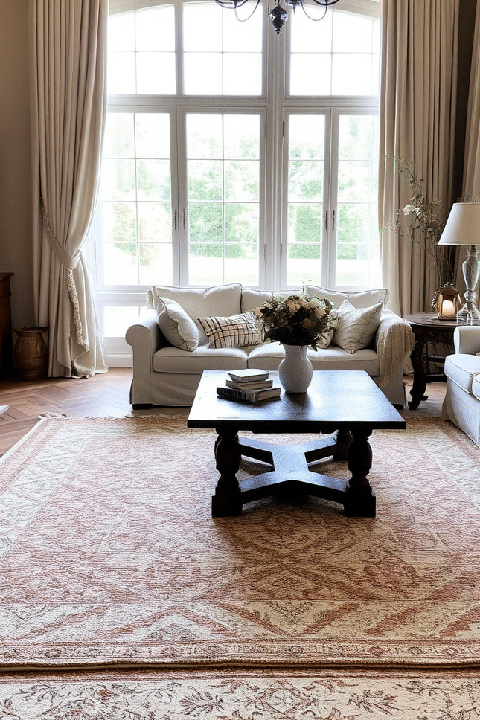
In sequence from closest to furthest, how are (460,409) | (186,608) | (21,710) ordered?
(21,710), (186,608), (460,409)

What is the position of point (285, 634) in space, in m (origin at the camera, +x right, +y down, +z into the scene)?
(0.15, 0.89, 2.36)

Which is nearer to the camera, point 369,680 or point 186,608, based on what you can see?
point 369,680

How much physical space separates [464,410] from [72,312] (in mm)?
3432

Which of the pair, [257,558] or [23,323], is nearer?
[257,558]

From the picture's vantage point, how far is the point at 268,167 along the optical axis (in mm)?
6492

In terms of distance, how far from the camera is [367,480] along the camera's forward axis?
3633 mm

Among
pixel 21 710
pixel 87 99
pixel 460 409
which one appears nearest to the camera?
pixel 21 710

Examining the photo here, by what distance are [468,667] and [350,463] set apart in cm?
130

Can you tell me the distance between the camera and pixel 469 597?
258 centimetres

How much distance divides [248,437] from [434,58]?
3750 mm

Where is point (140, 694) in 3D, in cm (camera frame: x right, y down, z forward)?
(-28, 94, 208)

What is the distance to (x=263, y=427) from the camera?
3213 mm

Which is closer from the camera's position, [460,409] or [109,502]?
[109,502]

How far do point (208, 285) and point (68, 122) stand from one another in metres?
1.84

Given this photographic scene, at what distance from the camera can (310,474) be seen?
3567mm

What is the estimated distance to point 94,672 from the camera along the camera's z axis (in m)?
2.19

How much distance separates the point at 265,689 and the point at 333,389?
193 centimetres

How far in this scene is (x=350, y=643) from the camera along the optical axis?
7.56ft

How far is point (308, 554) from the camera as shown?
2943mm

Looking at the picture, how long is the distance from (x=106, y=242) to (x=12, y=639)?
15.8 ft

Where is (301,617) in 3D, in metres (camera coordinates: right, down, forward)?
(0.21, 0.87, 2.46)

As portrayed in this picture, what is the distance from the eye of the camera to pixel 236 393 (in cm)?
359
